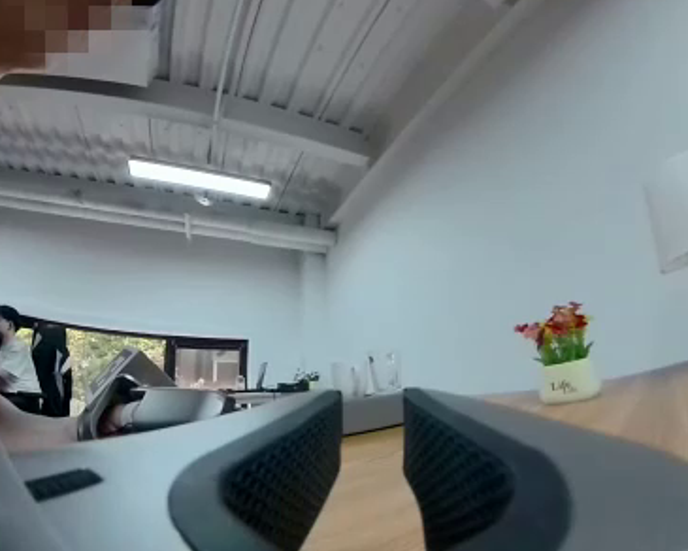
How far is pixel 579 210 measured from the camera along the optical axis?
3.162ft

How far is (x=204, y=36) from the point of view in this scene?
5.087 feet

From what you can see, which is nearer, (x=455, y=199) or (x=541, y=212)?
(x=541, y=212)

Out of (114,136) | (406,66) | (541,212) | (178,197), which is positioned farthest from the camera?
(178,197)

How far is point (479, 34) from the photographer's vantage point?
128.8cm

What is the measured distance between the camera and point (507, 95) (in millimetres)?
1274

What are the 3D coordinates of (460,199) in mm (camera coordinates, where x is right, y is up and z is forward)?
(731, 473, 1643)

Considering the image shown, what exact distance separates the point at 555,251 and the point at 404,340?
1277 mm

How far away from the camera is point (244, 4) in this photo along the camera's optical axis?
1355 millimetres

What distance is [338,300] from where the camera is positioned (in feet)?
10.74

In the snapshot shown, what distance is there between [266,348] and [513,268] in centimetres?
324.8

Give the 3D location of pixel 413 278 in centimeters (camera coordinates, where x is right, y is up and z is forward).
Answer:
(51.1, -2.4, 204.3)

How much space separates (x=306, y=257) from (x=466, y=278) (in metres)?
2.64

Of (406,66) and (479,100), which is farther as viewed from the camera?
(406,66)

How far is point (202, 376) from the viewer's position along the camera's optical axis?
3.38 meters

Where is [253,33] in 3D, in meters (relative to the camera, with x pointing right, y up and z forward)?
(-0.677, 1.706, 1.574)

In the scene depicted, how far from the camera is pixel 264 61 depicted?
71.09 inches

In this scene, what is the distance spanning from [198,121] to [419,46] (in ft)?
6.01

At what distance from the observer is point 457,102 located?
165.8 cm

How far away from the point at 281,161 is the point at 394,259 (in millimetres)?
1726

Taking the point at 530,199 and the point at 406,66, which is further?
the point at 406,66

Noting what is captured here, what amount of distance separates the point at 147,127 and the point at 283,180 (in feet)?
5.25

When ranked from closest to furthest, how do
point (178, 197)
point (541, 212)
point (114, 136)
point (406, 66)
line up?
point (541, 212) < point (406, 66) < point (114, 136) < point (178, 197)
